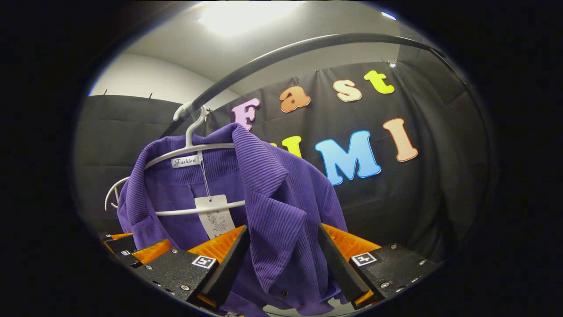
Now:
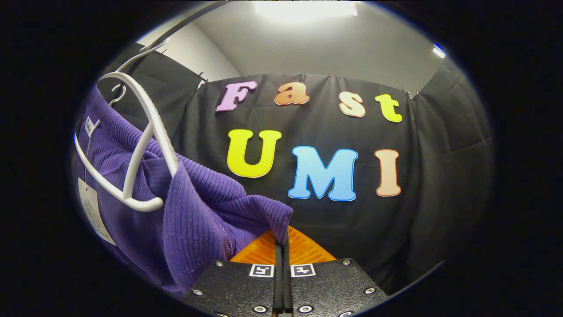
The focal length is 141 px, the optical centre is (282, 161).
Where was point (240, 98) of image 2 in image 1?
[251, 118]
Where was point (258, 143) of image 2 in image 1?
[285, 151]
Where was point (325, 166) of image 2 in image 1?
[347, 151]
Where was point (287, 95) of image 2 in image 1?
[290, 101]
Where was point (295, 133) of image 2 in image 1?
[311, 132]
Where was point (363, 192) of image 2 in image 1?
[385, 162]
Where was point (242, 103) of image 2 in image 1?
[254, 121]
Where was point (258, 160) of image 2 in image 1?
hidden
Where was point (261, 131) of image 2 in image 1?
[282, 140]
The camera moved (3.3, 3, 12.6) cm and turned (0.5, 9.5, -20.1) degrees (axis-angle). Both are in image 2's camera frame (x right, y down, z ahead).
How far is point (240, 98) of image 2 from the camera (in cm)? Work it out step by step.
Same point in image 1: (251, 118)
Lens distortion: too large to triangulate
Depth ≈ 89.4 cm
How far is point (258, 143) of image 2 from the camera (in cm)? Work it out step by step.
Same point in image 1: (285, 151)
Lens distortion: small
With the camera's turn undone = (285, 151) rotated by (-0.5, -9.5, 20.1) degrees = (265, 150)
Disparity in x = 265 - 258 = 7 px, too small to triangulate
Depth ≈ 81.2 cm
